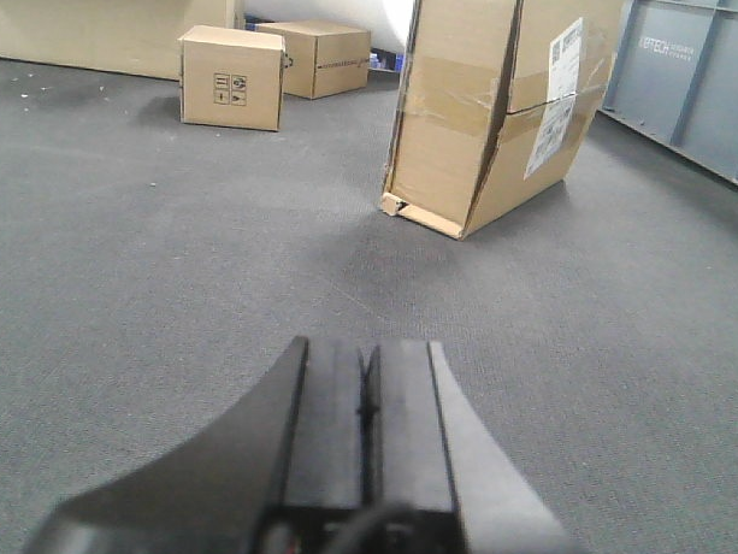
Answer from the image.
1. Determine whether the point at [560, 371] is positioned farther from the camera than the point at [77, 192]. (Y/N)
N.
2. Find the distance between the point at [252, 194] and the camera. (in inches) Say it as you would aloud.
Twenty-two inches.
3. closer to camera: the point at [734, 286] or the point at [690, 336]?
The point at [690, 336].
